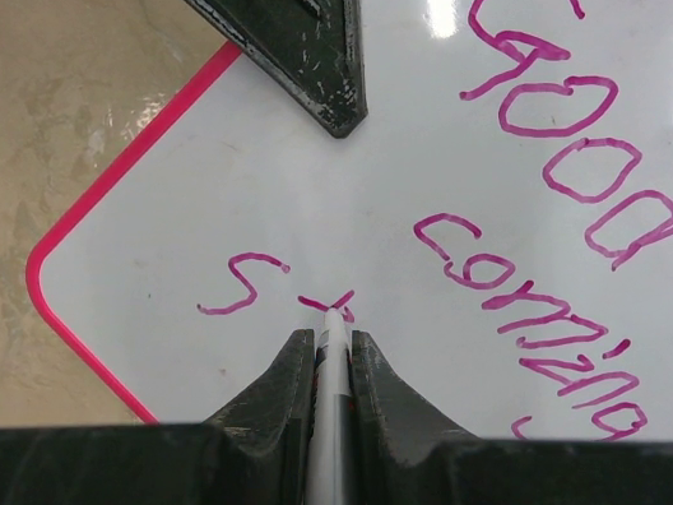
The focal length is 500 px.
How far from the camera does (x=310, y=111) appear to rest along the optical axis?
0.512ft

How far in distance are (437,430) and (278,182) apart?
113mm

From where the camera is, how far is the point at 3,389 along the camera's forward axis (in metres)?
0.262

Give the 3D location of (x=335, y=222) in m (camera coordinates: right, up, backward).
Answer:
(0.000, 0.010, -0.172)

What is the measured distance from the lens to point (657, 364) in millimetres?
165

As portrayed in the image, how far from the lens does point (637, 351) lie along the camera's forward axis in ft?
0.540

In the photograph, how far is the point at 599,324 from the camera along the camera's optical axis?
0.539 feet

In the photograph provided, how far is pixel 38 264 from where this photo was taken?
206 millimetres

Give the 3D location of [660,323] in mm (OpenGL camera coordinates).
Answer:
(106, -23, -161)

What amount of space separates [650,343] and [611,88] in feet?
0.274

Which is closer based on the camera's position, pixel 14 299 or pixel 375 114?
pixel 375 114

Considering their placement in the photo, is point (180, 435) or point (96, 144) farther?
point (96, 144)

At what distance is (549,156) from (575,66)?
25mm

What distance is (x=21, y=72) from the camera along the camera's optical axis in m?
0.284

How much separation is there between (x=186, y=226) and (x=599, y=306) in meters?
0.146

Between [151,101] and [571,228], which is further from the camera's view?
[151,101]

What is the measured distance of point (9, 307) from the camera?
0.877 ft
